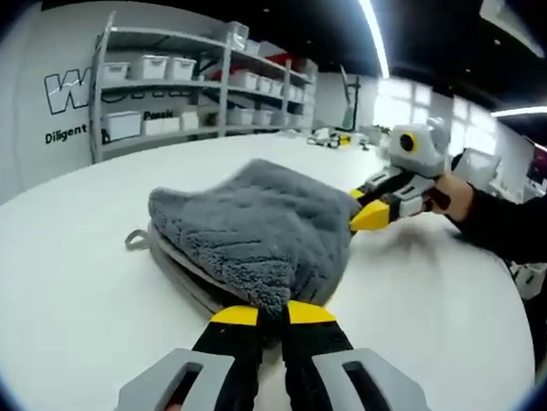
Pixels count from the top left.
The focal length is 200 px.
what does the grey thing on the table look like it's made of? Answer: soft, fluffy fabric
the point at (351, 69) further from lens than the point at (179, 291) Answer: Yes
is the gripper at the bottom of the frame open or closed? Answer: nearly closed, pinching the cloth
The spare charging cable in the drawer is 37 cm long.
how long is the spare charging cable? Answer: 37 cm
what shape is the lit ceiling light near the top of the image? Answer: long, thin strip
does the small loop tag @ (134, 239) sit further than 6 inches away from the lens Answer: Yes
The point at (301, 113): how much farther than the point at (258, 245)? Answer in inches. Just the number. Answer: 163.5
